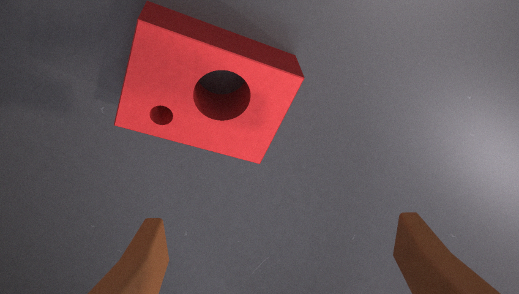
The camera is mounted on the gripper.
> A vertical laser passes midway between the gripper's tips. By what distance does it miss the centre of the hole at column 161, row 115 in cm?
~4.3cm.
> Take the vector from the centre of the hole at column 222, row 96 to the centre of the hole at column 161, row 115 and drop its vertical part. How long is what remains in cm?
~2.8cm.
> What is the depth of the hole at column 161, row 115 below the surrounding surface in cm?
~1.3cm.
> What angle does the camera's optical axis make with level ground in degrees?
~53°.
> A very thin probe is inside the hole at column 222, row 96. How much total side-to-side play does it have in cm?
~2.4cm.
